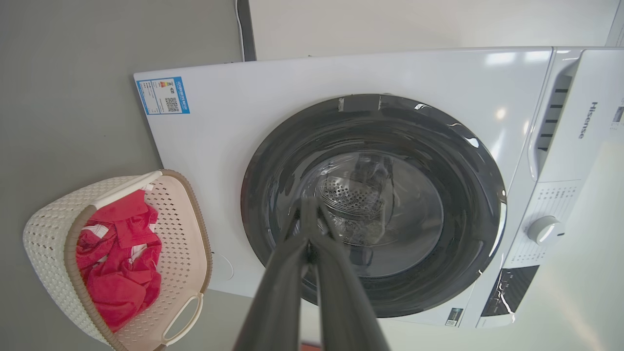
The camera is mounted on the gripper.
Which of the image's two halves, left or right, should you print if you want the handle in the print?
Answer: Left
Would the handle have to move leftward in the picture to reach its centre?
Answer: No
In a 1x2 grid whose cells are indexed by decreasing x, which cell contains the basket at pixel <55, 224>, column 1 or column 0?
Answer: Column 1
